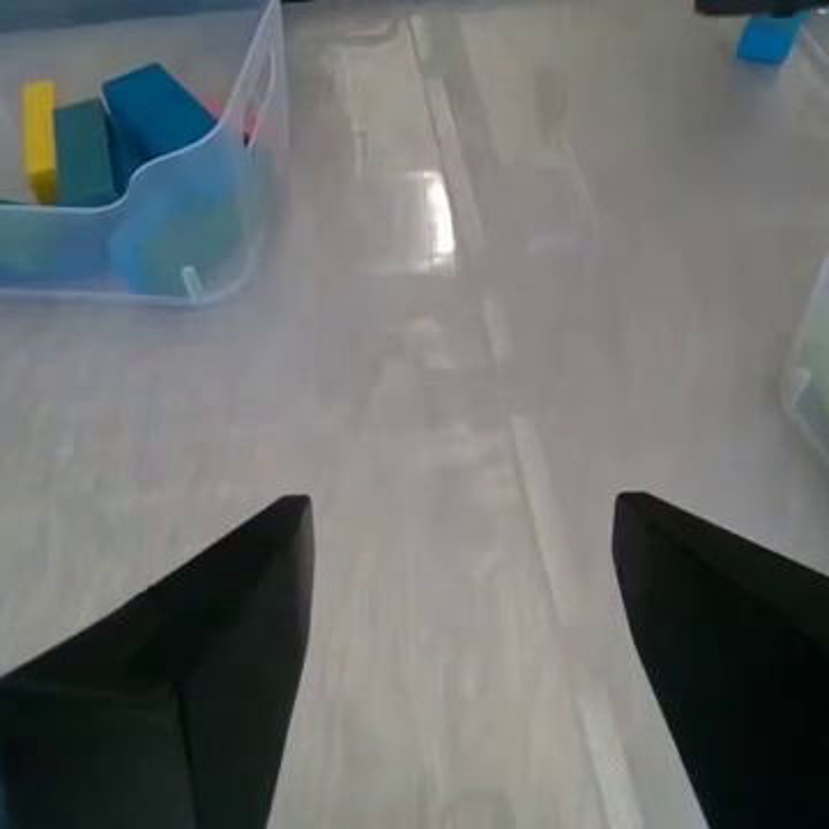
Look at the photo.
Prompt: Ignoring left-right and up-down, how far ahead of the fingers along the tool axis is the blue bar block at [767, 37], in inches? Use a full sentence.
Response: The along-axis distance from the fingertips to the blue bar block at [767, 37] works out to 13.9 in.

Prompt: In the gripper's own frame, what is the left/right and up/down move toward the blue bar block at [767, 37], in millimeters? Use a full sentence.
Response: To line the gripper up with the blue bar block at [767, 37] in its own frame, it should move 196 mm to the right and 106 mm up.

